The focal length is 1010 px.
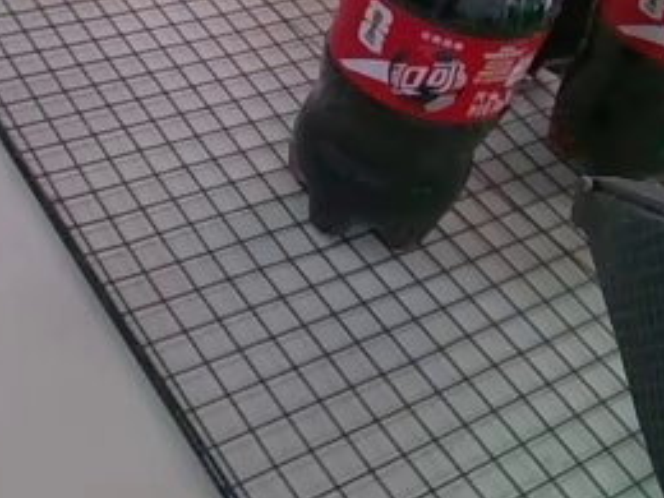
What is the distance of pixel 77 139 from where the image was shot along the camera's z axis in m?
0.35

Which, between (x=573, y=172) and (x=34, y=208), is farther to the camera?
(x=573, y=172)

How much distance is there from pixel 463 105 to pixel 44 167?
0.14 m

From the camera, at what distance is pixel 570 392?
1.118 feet

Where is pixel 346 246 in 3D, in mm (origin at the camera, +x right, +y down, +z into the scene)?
(4, -1, 355)

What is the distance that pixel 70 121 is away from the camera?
0.36m

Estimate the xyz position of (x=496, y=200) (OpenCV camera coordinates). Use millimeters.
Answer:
(61, -19, 395)

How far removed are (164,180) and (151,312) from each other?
0.06 m

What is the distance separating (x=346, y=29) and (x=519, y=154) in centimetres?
13.0

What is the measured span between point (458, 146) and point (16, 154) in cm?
14.6

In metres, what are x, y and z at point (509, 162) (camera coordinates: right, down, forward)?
(0.068, -0.035, 0.411)

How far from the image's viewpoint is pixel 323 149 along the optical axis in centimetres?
33.2

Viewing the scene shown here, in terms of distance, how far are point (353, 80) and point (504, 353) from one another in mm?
102

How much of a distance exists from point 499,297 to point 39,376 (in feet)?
0.52

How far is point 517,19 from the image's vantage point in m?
0.30

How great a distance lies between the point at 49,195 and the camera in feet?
1.08

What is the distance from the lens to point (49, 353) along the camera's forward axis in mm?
289

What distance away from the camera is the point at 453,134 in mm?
322

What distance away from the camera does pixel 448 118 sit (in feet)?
1.04
